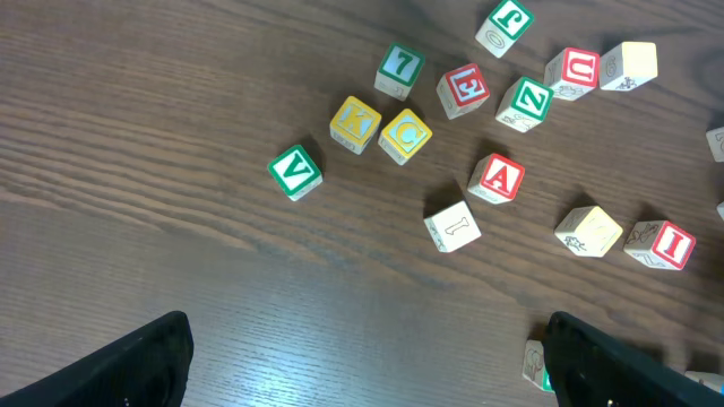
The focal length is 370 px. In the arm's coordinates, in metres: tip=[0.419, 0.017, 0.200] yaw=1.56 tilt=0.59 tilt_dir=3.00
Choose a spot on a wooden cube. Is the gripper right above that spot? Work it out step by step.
Wooden cube: pixel (589, 232)
Spot straight below the gripper: (341, 279)
Gap right in the picture ≈ 0.192 m
Gap up in the picture ≈ 0.038 m
Picture right, in the arm's axes = (cos(yaw), sin(yaw)) = (cos(1.56), sin(1.56)) = (0.011, 1.000)
Picture up, in the arm's axes = (-sin(yaw), cos(yaw)) = (-1.000, 0.011)
Move = gap right × picture right + gap up × picture up = 0.192 × (0.011, 1.000) + 0.038 × (-1.000, 0.011) = (-0.036, 0.192) m
Goal = tip + move = (0.419, 0.017) + (-0.036, 0.192) = (0.383, 0.209) m
Length of the move = √((-0.036)² + 0.192²) = 0.195 m
Lined up (within 0.02 m)? 0.195 ≥ 0.02, so no
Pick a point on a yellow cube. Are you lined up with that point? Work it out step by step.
Yellow cube: pixel (405, 135)
Spot straight below the gripper: (341, 279)
Gap right in the picture ≈ 0.047 m
Gap up in the picture ≈ 0.111 m
Picture right, in the arm's axes = (cos(yaw), sin(yaw)) = (cos(1.56), sin(1.56)) = (0.011, 1.000)
Picture up, in the arm's axes = (-sin(yaw), cos(yaw)) = (-1.000, 0.011)
Move = gap right × picture right + gap up × picture up = 0.047 × (0.011, 1.000) + 0.111 × (-1.000, 0.011) = (-0.110, 0.048) m
Goal = tip + move = (0.419, 0.017) + (-0.110, 0.048) = (0.309, 0.065) m
Length of the move = √((-0.110)² + 0.048²) = 0.120 m
Lined up (within 0.02 m)? 0.120 ≥ 0.02, so no
